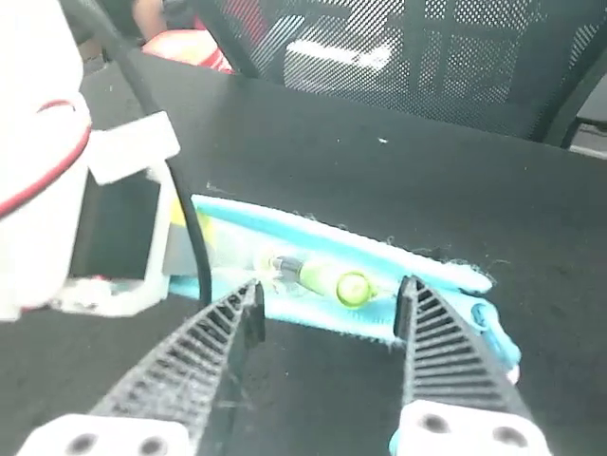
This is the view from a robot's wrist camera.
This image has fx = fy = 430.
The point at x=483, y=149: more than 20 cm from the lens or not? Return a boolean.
true
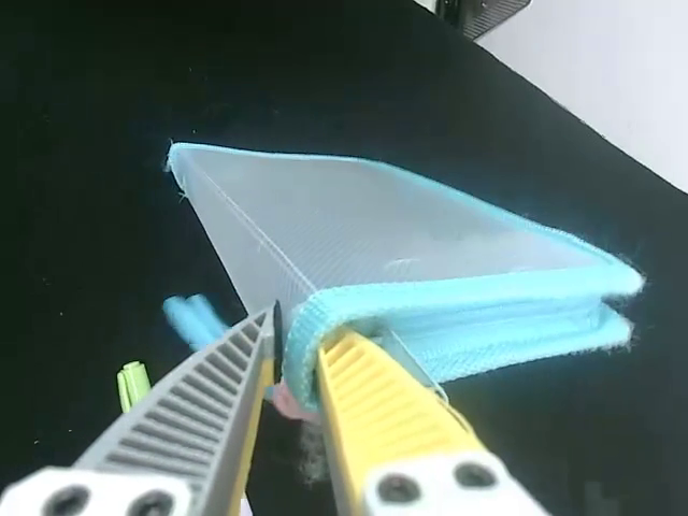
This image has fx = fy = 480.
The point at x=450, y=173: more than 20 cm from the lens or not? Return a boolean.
true
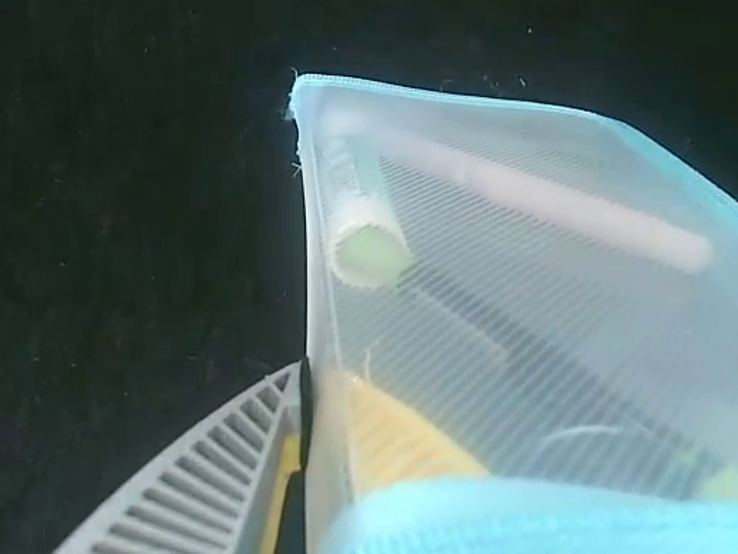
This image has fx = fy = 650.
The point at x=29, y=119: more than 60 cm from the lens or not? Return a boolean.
false
